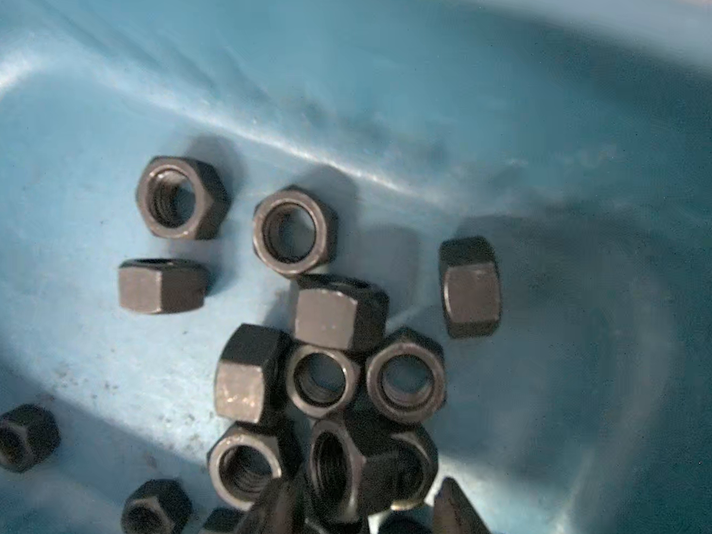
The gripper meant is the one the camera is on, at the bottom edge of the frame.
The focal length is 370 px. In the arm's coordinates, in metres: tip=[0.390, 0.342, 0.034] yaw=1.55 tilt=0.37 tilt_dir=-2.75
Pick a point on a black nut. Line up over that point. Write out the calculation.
Black nut: at (157, 508)
Spot straight below the gripper: (357, 505)
Gap right in the image ≈ -0.065 m
Gap up in the image ≈ -0.014 m
Image right, in the arm's axes = (cos(yaw), sin(yaw)) = (cos(1.55), sin(1.55)) = (0.021, 1.000)
Image up, in the arm's axes = (-sin(yaw), cos(yaw)) = (-1.000, 0.021)
Move = gap right * image right + gap up * image up = -0.065 * (0.021, 1.000) + (-0.014) * (-1.000, 0.021) = (0.013, -0.065) m
Target = tip + move = (0.390, 0.342) + (0.013, -0.065) = (0.403, 0.277) m
Distance to move = sqrt(0.013^2 + (-0.065)^2) = 0.066 m
Lined up before moving (within 0.02 m)? 0.066 >= 0.02, so no
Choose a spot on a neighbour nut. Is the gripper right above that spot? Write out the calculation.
Neighbour nut: at (161, 286)
Spot straight below the gripper: (357, 505)
Gap right in the image ≈ -0.050 m
Gap up in the image ≈ 0.053 m
Image right, in the arm's axes = (cos(yaw), sin(yaw)) = (cos(1.55), sin(1.55)) = (0.021, 1.000)
Image up, in the arm's axes = (-sin(yaw), cos(yaw)) = (-1.000, 0.021)
Move = gap right * image right + gap up * image up = -0.050 * (0.021, 1.000) + 0.053 * (-1.000, 0.021) = (-0.054, -0.049) m
Target = tip + move = (0.390, 0.342) + (-0.054, -0.049) = (0.336, 0.293) m
Distance to move = sqrt((-0.054)^2 + (-0.049)^2) = 0.073 m
Lined up (within 0.02 m)? 0.073 >= 0.02, so no
